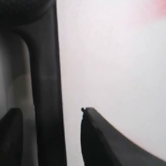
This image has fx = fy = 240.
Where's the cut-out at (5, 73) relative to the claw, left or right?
left
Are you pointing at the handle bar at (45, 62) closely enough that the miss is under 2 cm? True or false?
false
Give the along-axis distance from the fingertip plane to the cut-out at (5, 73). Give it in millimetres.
approximately 34 mm
